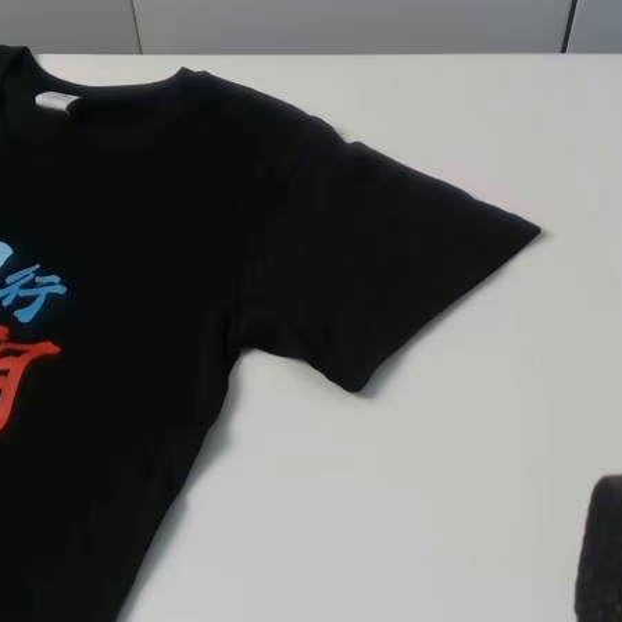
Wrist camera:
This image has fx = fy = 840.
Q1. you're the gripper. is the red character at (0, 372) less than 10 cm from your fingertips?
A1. no

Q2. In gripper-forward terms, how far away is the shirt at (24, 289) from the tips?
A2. 37.0 cm forward.

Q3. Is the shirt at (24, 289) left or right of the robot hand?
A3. Left, judging by the image.

